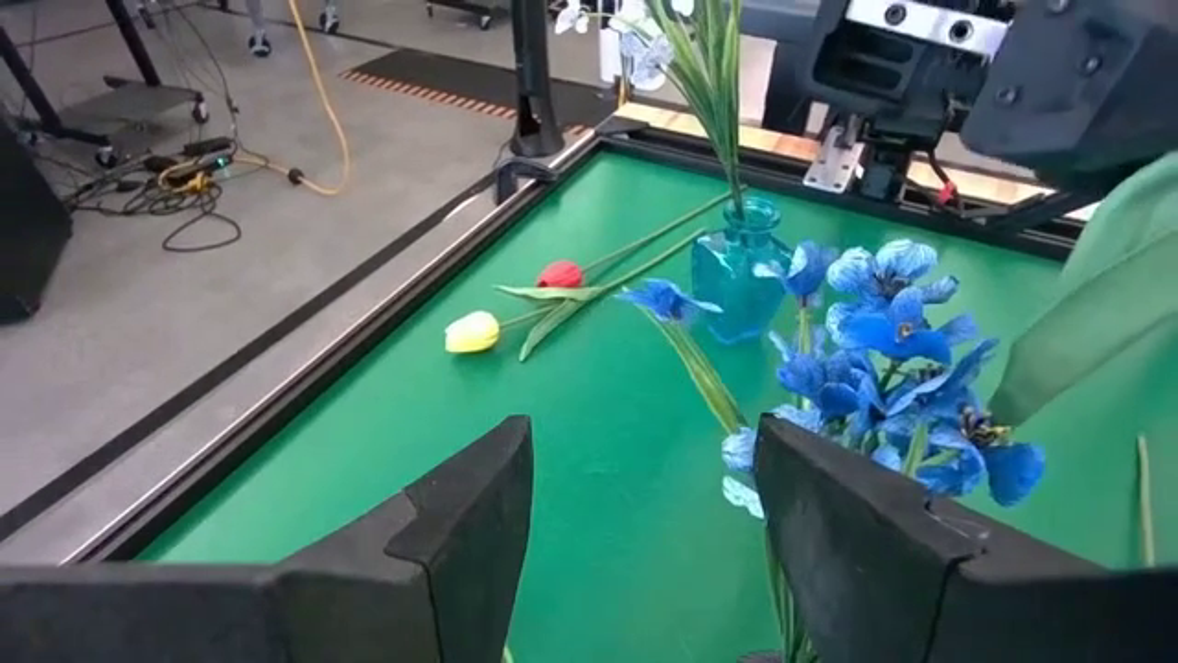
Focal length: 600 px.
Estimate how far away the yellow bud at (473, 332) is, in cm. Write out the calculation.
Physical size ≈ 4.5 cm
Opposite edges: (446, 332), (497, 332)
Apparent size = 497 - 446 = 51 px
Depth = focal length × physical size / apparent size = 600 × 4.5 / 51 = 52.9 cm
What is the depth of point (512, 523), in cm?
8.7
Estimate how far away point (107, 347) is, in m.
1.745
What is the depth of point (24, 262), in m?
1.865
